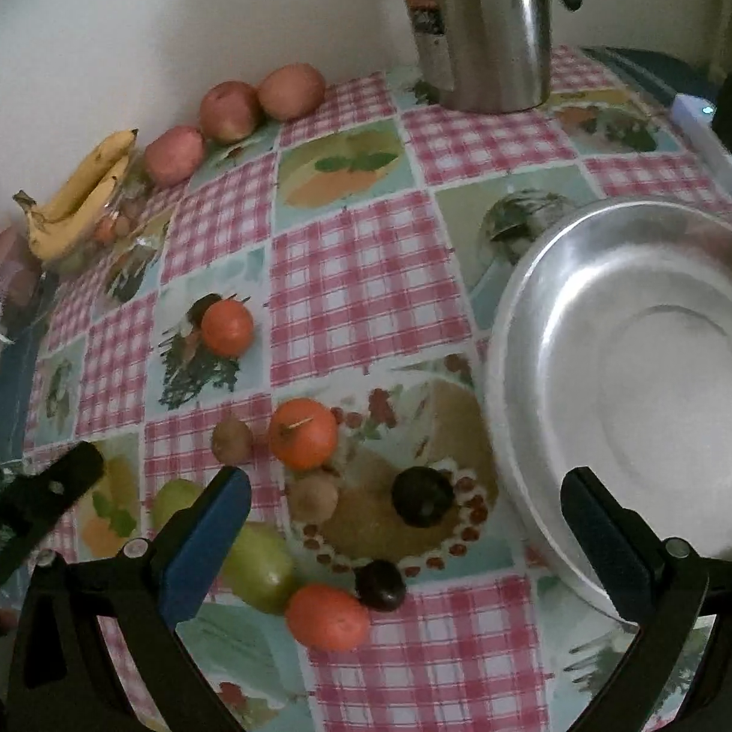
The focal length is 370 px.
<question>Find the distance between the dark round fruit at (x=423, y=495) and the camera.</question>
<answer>15.5cm.</answer>
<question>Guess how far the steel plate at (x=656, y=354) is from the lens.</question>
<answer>17.1cm.</answer>
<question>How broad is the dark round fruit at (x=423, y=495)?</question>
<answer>2.8cm.</answer>
